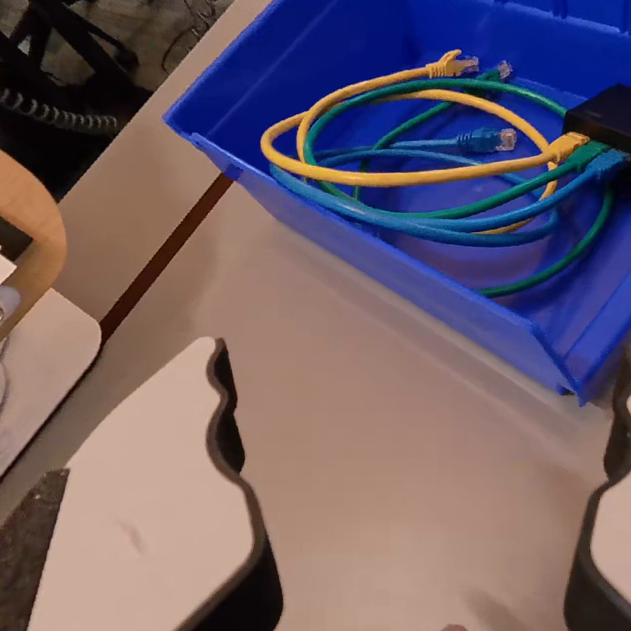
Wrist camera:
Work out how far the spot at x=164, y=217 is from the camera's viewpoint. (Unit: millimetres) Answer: 508 millimetres.
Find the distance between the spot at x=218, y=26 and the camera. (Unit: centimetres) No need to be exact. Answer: 63 centimetres.
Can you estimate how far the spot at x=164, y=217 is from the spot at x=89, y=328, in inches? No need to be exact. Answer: 4 inches.
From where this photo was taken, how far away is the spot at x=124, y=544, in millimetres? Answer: 76 millimetres.
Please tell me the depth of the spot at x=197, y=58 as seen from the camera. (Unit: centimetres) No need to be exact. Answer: 61 centimetres.
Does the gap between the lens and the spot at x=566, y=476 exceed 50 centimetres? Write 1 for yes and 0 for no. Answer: 0
